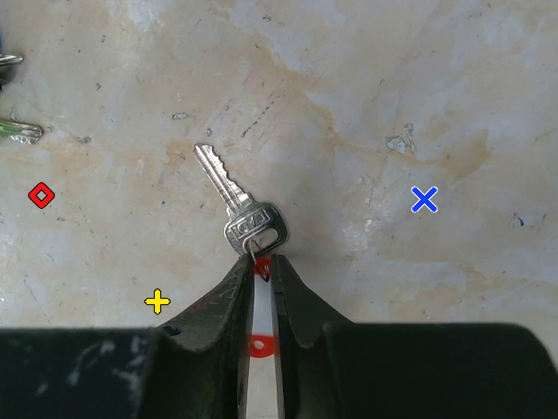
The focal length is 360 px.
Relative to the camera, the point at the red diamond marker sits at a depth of 16 cm.
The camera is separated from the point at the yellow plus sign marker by 16 cm.
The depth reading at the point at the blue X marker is 15 cm.
